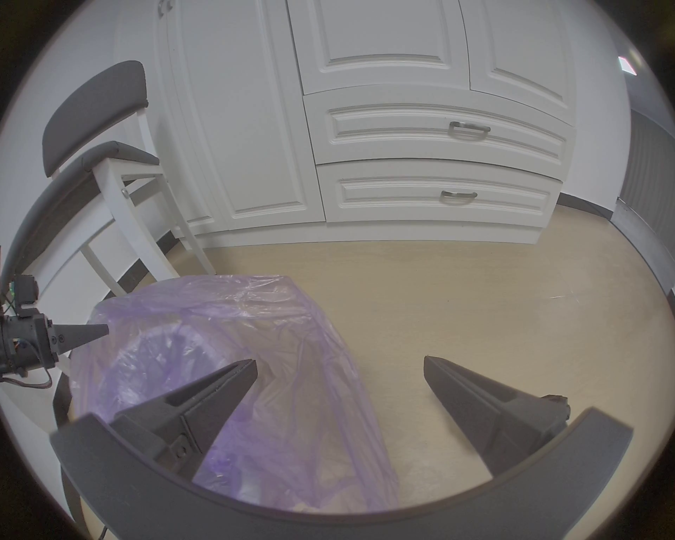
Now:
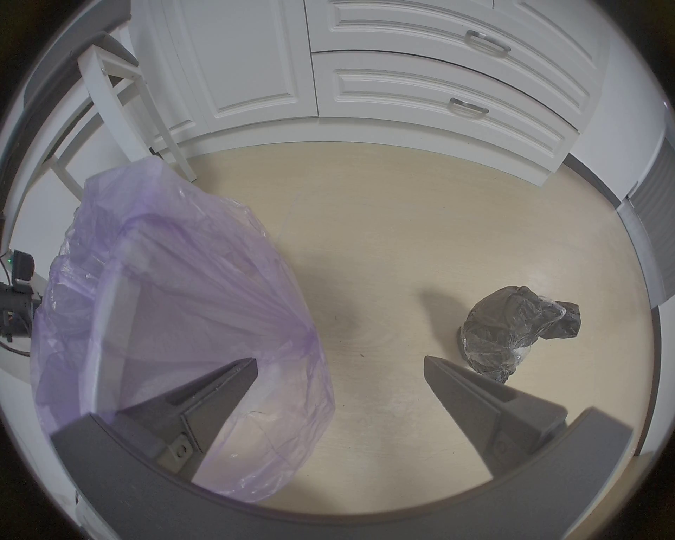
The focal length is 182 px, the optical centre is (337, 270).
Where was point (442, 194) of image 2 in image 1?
[445, 287]
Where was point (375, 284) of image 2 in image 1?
[391, 391]
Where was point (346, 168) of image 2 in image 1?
[355, 272]
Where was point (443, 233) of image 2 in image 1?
[450, 329]
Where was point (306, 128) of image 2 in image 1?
[316, 230]
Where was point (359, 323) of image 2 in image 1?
[380, 429]
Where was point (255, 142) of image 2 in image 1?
[270, 241]
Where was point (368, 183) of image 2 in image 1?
[377, 286]
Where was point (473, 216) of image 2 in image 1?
[476, 303]
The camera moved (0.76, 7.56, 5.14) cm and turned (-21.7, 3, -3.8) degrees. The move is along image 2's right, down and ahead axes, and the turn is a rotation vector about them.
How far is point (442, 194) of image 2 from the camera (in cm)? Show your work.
In image 1: (445, 287)
Lens distortion: too large to triangulate
Estimated depth ≈ 37.4 cm
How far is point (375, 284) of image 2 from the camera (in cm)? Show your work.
In image 1: (391, 391)
Lens distortion: too large to triangulate
Estimated depth ≈ 28.7 cm
